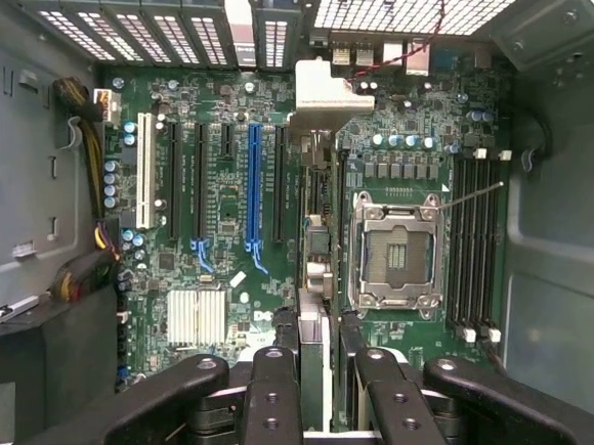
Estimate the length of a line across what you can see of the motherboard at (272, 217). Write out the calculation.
Physical size ≈ 30.4 cm
Endpoints: (120, 226), (504, 205)
Size in the image = √((504 - 120)² + (226 - 205)²) = 385 px
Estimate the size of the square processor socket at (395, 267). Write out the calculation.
Physical size ≈ 8.2 cm
Endpoints: (393, 309), (398, 205)
Size in the image = √((398 - 393)² + (309 - 205)²) = 104 px
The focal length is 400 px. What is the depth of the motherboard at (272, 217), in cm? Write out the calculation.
Distance = focal length × physical size / size in the image = 400 × 30.4 / 385 = 31.6 cm
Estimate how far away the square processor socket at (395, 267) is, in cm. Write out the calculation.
Distance = focal length × physical size / size in the image = 400 × 8.2 / 104 = 31.5 cm
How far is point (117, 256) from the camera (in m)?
0.268
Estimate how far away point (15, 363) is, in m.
0.192
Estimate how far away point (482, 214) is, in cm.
32.4
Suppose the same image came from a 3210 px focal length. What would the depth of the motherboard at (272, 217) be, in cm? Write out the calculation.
Distance = focal length × physical size / size in the image = 3210 × 30.4 / 385 = 253.5 cm
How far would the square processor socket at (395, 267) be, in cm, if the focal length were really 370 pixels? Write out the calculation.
Distance = focal length × physical size / size in the image = 370 × 8.2 / 104 = 29.2 cm
